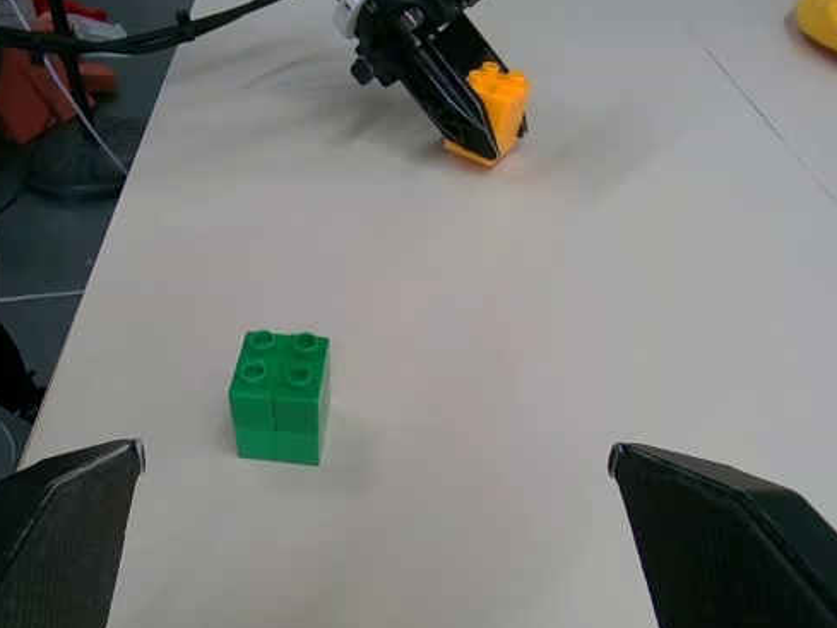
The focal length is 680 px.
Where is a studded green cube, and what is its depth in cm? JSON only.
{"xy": [279, 394], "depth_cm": 21.1}
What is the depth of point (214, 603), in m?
0.20
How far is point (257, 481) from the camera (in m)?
0.23
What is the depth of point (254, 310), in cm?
29.2
